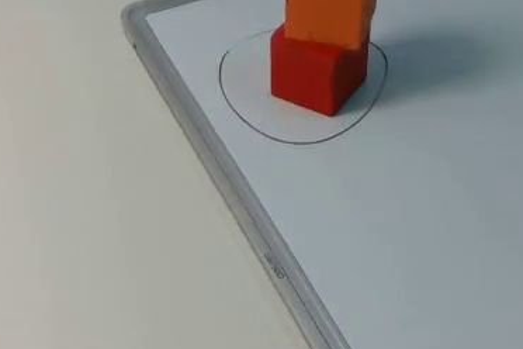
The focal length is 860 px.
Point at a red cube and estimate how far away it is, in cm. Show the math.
Pixel: (315, 76)
Edges: (272, 64), (363, 81)
Size in the image = sqrt((363 - 272)^2 + (81 - 64)^2) = 93 px
True size ≈ 6.8 cm
Distance = focal length * true size / size in the image = 860 * 6.8 / 93 = 62.9 cm
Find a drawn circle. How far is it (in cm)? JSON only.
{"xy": [243, 69], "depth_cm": 63.1}
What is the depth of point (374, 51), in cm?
64.3
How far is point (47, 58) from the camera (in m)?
0.655
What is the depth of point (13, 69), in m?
0.645
